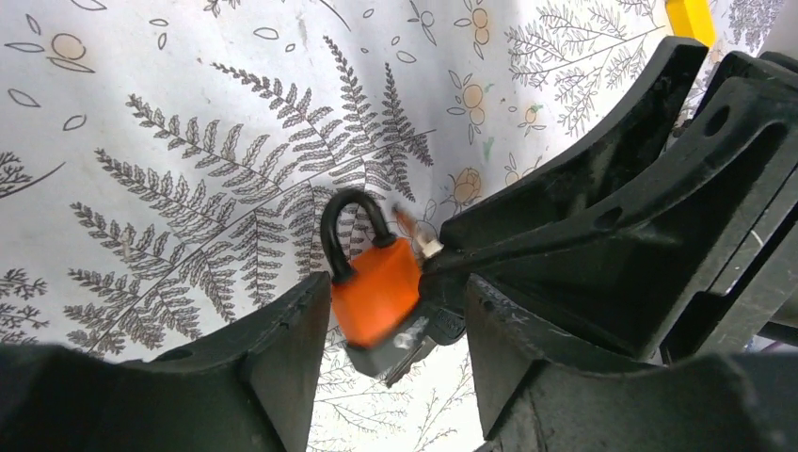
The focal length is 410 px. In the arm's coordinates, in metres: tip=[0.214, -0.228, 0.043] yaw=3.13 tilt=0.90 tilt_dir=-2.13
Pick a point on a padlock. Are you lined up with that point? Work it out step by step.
Padlock: pixel (380, 313)
Spot straight below the gripper: (381, 275)
Error right in the image ≈ -0.002 m
Error up in the image ≈ -0.014 m
Image right, in the arm's axes = (cos(yaw), sin(yaw)) = (cos(3.13), sin(3.13)) = (-1.000, 0.012)
Image up, in the arm's axes = (-sin(yaw), cos(yaw)) = (-0.012, -1.000)
Move = error right × image right + error up × image up = -0.002 × (-1.000, 0.012) + (-0.014) × (-0.012, -1.000) = (0.002, 0.014) m
New position = tip + move = (0.214, -0.228) + (0.002, 0.014) = (0.216, -0.214) m
Length of the move = √(0.002² + 0.014²) = 0.014 m
Lined up (within 0.02 m)? 0.014 < 0.02, so yes
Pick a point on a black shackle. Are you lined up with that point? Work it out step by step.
Black shackle: pixel (347, 197)
Spot straight below the gripper: (381, 275)
Error right in the image ≈ -0.004 m
Error up in the image ≈ 0.029 m
Image right, in the arm's axes = (cos(yaw), sin(yaw)) = (cos(3.13), sin(3.13)) = (-1.000, 0.012)
Image up, in the arm's axes = (-sin(yaw), cos(yaw)) = (-0.012, -1.000)
Move = error right × image right + error up × image up = -0.004 × (-1.000, 0.012) + 0.029 × (-0.012, -1.000) = (0.004, -0.029) m
New position = tip + move = (0.214, -0.228) + (0.004, -0.029) = (0.218, -0.257) m
Length of the move = √(0.004² + (-0.029)²) = 0.029 m
Lined up (within 0.02 m)? 0.029 ≥ 0.02, so no
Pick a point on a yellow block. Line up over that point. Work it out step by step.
Yellow block: pixel (688, 25)
Spot straight below the gripper: (381, 275)
Error right in the image ≈ 0.248 m
Error up in the image ≈ 0.140 m
Image right, in the arm's axes = (cos(yaw), sin(yaw)) = (cos(3.13), sin(3.13)) = (-1.000, 0.012)
Image up, in the arm's axes = (-sin(yaw), cos(yaw)) = (-0.012, -1.000)
Move = error right × image right + error up × image up = 0.248 × (-1.000, 0.012) + 0.140 × (-0.012, -1.000) = (-0.250, -0.137) m
New position = tip + move = (0.214, -0.228) + (-0.250, -0.137) = (-0.036, -0.365) m
Length of the move = √((-0.250)² + (-0.137)²) = 0.285 m
Lined up before the move (within 0.02 m)? 0.285 ≥ 0.02, so no
